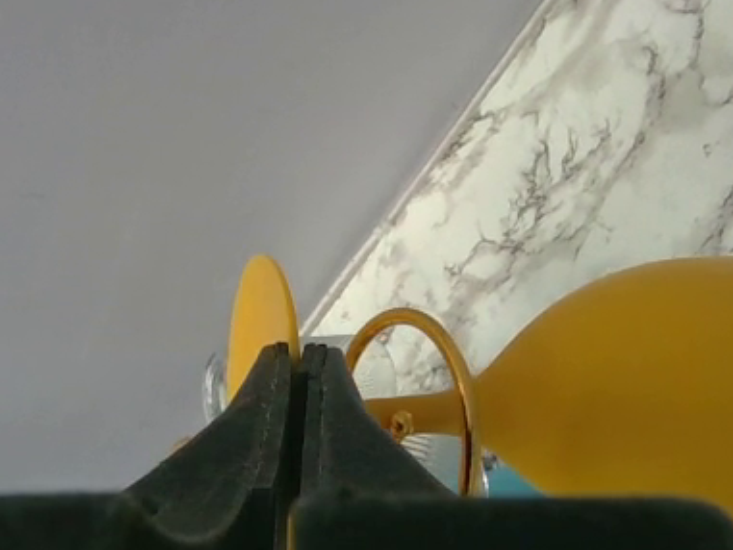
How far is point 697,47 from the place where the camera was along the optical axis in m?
0.462

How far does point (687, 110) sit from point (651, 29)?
0.062 meters

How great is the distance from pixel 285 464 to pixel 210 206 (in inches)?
22.45

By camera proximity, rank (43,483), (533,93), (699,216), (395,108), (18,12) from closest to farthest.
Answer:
1. (18,12)
2. (699,216)
3. (533,93)
4. (395,108)
5. (43,483)

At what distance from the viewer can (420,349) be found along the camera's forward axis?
69.4 centimetres

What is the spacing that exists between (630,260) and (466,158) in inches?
7.13

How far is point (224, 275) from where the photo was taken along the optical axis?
73.5 cm

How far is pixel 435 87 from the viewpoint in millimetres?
611

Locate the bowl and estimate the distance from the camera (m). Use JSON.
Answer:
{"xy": [701, 395], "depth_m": 0.151}

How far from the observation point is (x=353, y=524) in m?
0.033

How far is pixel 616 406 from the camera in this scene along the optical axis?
152mm

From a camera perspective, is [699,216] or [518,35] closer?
[699,216]

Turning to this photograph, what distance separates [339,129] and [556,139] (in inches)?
6.80

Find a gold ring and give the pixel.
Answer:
(416,354)

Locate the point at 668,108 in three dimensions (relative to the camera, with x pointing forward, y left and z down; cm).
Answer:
(47.9, -19.1, -10.5)

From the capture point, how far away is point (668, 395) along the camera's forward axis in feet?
0.496

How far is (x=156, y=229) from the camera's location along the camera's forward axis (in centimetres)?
64.0

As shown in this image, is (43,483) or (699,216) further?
(43,483)

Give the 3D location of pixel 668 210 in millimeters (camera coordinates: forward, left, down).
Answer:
(482, -191, -41)
